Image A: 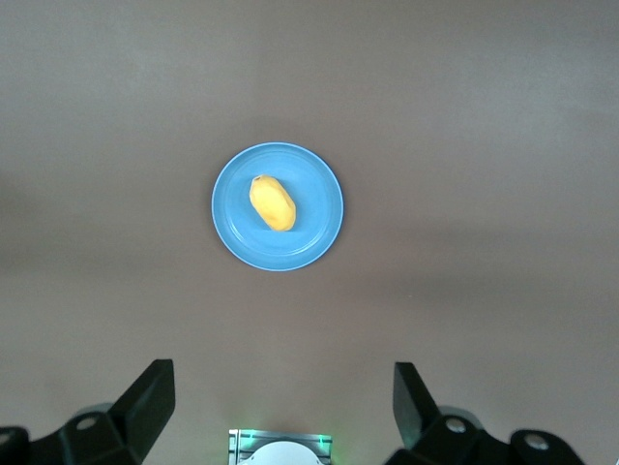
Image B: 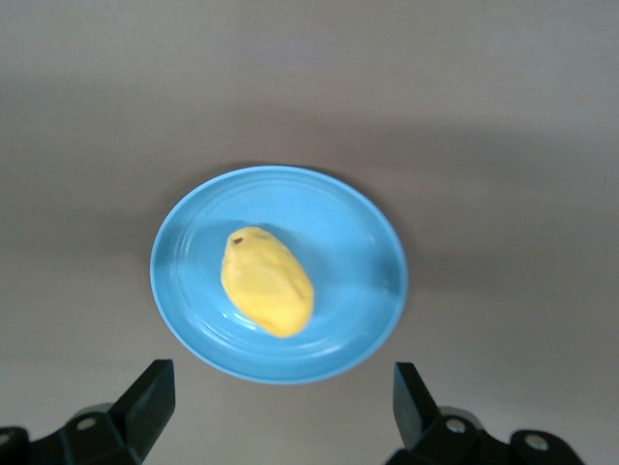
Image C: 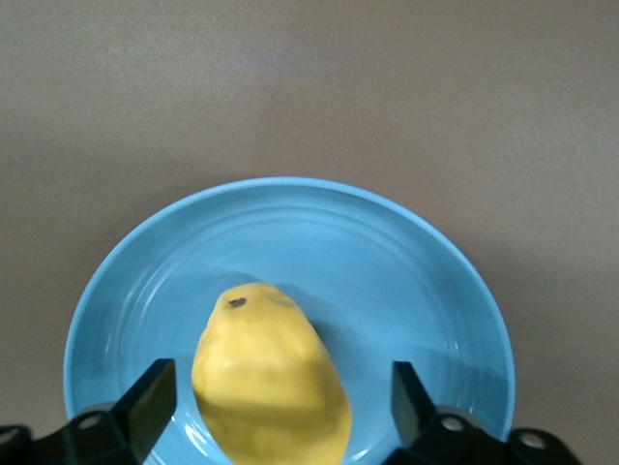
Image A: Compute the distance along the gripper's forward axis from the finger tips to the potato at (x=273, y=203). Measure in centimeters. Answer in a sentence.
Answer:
The potato at (x=273, y=203) is 37.5 cm ahead.
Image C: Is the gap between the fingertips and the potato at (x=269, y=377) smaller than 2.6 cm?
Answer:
No
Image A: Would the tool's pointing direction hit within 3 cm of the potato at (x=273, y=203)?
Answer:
No
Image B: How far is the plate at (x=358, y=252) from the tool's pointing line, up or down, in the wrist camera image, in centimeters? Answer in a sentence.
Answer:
The plate at (x=358, y=252) is 3.1 cm up.
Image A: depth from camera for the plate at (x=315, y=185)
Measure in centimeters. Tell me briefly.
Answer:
Roughly 56.7 cm.
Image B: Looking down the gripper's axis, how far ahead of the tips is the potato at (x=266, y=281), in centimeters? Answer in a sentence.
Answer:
I'd say 8.9 cm.
